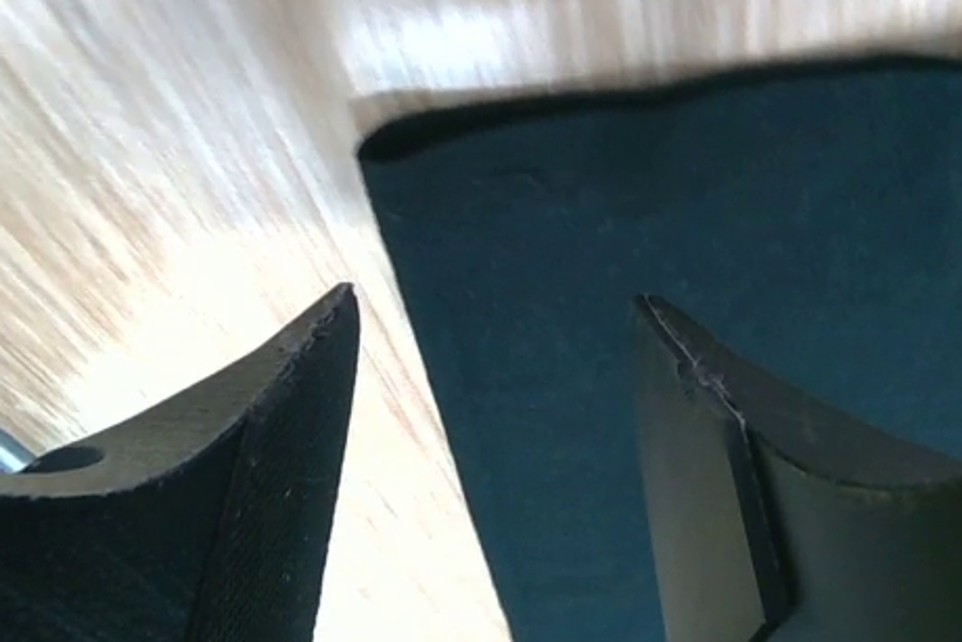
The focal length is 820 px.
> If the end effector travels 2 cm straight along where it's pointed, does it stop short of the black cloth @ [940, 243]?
yep
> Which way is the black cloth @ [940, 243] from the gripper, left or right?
Right.
